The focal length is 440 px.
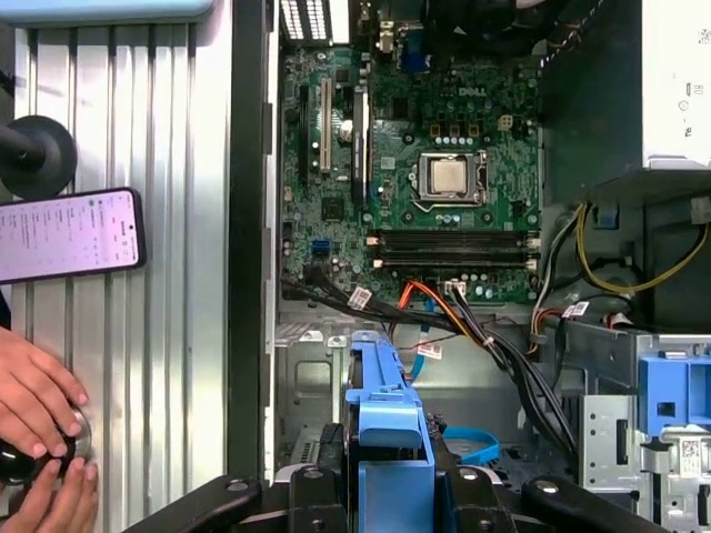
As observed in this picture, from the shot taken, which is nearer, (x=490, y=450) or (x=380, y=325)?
(x=490, y=450)

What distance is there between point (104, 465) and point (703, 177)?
0.563 meters

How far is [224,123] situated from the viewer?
1.423 ft

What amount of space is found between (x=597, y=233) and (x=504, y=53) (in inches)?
7.57

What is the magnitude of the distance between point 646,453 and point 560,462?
0.399 feet

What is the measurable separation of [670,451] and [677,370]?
51 mm

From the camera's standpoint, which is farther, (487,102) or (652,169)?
(487,102)

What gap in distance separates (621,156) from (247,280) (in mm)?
264

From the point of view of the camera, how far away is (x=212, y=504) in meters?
0.097

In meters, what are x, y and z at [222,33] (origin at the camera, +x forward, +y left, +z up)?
(0.434, 0.130, 0.238)

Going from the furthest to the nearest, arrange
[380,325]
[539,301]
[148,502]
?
[148,502], [539,301], [380,325]

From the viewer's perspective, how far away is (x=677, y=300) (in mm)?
377

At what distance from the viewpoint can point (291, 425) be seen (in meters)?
0.424

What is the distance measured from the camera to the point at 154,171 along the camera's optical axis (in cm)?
43.3

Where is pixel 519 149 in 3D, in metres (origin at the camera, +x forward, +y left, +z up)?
(0.418, -0.158, 0.118)

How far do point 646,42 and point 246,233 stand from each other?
0.917 feet

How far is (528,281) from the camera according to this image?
0.416 m

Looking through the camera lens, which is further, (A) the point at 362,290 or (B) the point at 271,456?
(A) the point at 362,290

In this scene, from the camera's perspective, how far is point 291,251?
41.3cm

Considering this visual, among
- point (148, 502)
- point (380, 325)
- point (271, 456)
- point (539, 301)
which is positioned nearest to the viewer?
point (271, 456)

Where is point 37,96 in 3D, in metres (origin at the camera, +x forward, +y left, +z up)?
(0.437, 0.318, 0.177)

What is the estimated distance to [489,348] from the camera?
0.355 meters

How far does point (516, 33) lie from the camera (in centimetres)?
34.2
